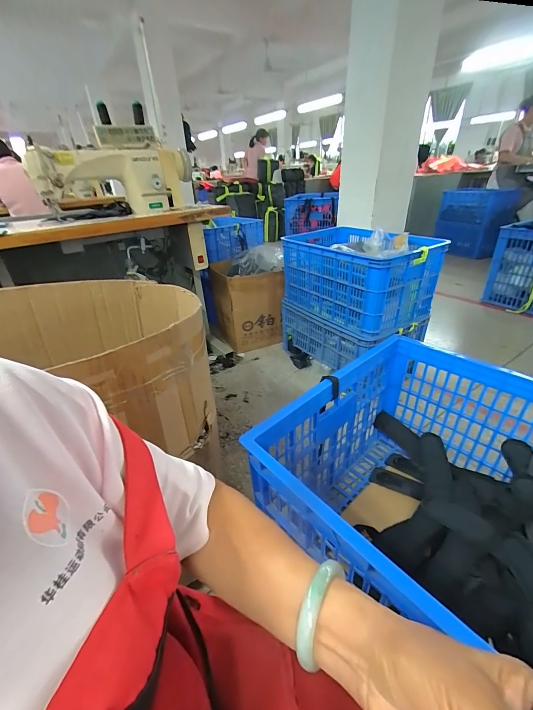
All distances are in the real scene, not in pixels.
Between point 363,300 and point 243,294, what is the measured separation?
0.606 meters

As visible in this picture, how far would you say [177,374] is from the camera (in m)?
0.562

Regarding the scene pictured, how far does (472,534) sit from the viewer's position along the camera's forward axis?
28.72 inches

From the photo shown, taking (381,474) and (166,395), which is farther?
(381,474)

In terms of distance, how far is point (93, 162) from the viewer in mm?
1131

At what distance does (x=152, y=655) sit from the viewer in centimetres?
18.9

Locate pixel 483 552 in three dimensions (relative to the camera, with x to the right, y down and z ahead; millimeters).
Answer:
(495, 450, 696)

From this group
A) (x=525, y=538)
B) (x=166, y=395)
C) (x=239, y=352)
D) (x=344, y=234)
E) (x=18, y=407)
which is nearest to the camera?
(x=18, y=407)

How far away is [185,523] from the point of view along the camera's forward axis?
0.288m

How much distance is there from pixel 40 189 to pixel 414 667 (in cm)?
140.1

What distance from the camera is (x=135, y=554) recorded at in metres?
0.207

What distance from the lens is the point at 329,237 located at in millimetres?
1510

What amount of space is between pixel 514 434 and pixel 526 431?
0.029m

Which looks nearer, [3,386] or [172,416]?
[3,386]

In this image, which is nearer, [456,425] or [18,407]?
[18,407]

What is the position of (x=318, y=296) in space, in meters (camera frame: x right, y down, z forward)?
(0.227, -0.253, 1.313)

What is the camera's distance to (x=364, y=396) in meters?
0.889

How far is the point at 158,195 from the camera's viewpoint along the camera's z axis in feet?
3.933

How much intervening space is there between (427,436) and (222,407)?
777mm

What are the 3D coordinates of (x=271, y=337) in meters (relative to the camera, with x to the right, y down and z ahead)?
(0.026, -0.099, 1.682)

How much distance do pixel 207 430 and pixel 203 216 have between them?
2.916ft

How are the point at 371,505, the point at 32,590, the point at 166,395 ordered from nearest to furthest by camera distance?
the point at 32,590 < the point at 166,395 < the point at 371,505

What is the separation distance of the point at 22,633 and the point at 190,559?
0.167 meters
